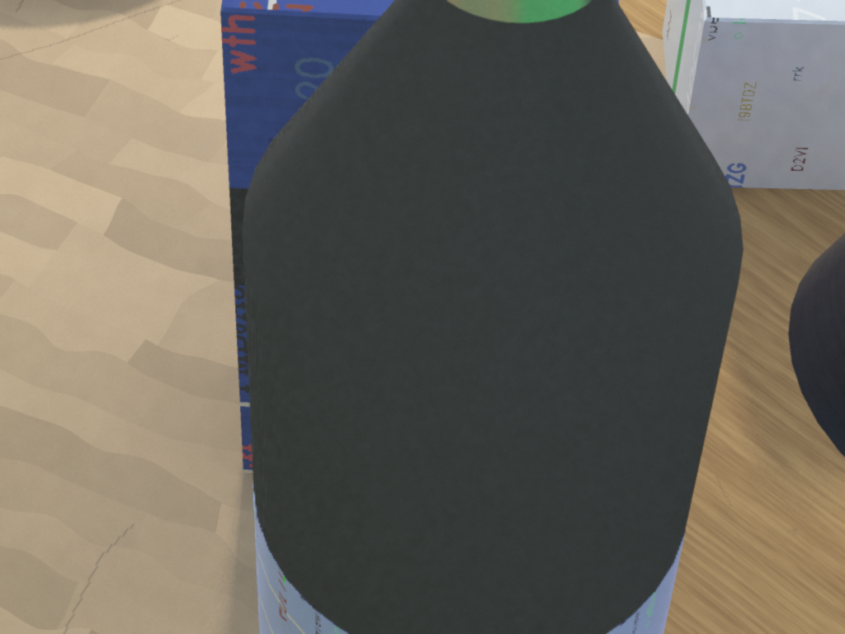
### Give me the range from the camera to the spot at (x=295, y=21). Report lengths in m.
0.512

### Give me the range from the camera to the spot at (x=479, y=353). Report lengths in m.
0.369

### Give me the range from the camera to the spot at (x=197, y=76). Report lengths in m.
0.749

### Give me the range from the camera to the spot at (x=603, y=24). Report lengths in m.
0.355

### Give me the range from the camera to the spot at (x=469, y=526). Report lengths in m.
0.397

